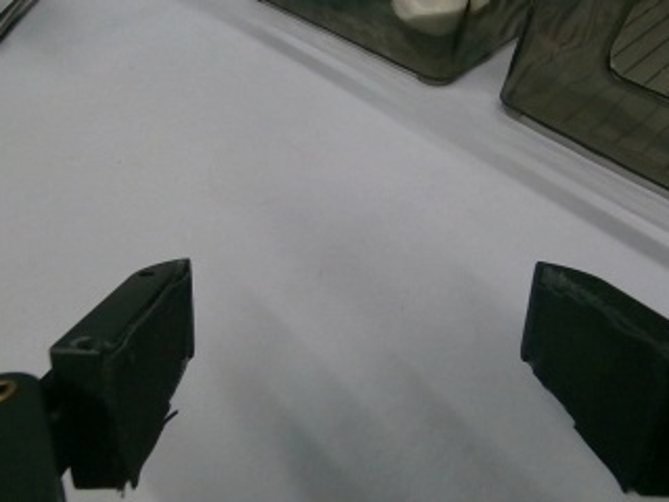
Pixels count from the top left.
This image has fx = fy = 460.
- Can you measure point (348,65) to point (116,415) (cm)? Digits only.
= 20.3
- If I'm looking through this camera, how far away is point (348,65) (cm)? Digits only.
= 22.5
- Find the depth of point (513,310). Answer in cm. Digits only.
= 14.1
